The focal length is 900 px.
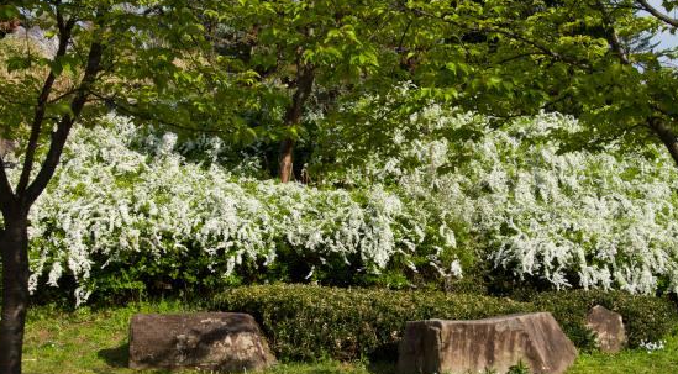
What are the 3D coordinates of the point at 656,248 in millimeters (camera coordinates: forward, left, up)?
(12871, -4555, -886)

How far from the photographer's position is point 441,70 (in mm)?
6055

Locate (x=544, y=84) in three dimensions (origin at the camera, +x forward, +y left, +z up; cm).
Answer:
(622, -141, 71)

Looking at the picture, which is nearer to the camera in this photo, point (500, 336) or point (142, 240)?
point (500, 336)

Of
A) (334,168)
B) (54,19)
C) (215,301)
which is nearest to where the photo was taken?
(54,19)

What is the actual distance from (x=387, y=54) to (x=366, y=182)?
23.7ft

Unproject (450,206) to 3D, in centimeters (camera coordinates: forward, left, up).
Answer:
(1328, -164, -29)

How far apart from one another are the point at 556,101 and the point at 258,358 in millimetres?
5310

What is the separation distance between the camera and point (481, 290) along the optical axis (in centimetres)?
1272

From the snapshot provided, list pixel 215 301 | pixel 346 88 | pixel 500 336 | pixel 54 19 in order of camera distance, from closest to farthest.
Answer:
pixel 54 19
pixel 500 336
pixel 215 301
pixel 346 88

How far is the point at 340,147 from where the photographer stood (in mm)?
7763

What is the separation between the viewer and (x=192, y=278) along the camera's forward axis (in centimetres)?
1240

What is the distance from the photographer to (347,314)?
10586 mm

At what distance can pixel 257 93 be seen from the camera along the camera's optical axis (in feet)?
18.8

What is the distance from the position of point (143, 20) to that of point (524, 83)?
253 centimetres

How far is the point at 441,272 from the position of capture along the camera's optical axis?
1258 centimetres

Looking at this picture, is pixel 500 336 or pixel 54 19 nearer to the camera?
pixel 54 19

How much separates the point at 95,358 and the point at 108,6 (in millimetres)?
6541

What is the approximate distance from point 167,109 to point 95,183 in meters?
8.05

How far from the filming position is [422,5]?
20.9 feet

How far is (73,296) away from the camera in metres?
12.7

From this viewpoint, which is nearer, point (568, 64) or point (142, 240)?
point (568, 64)

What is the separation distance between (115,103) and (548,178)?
968 centimetres
